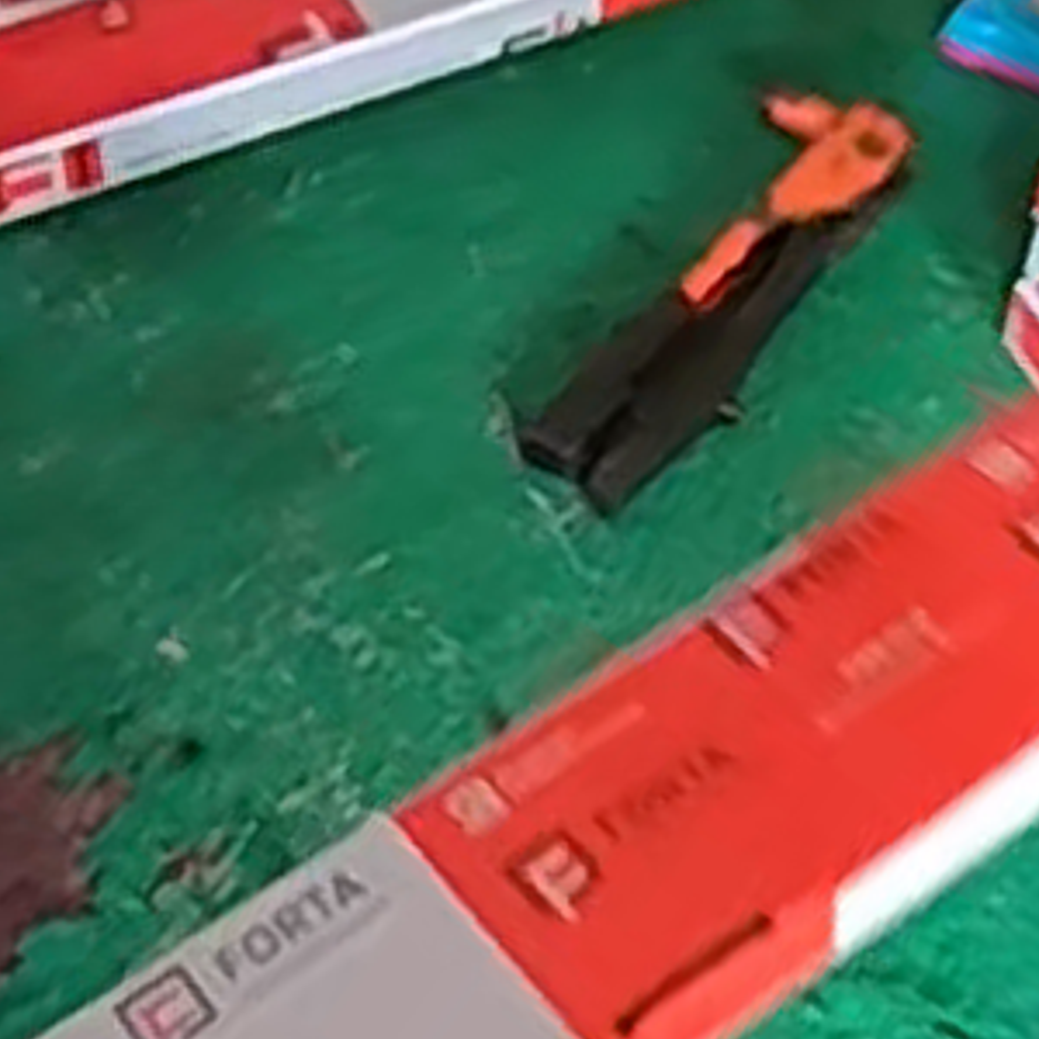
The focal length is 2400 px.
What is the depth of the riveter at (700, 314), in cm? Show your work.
Opposite edges: (878, 104), (579, 500)
Real size: about 21.2 cm
Apparent size = sqrt((878 - 579)^2 + (500 - 104)^2) = 496 px
Distance = focal length * real size / apparent size = 2400 * 21.2 / 496 = 102.6 cm
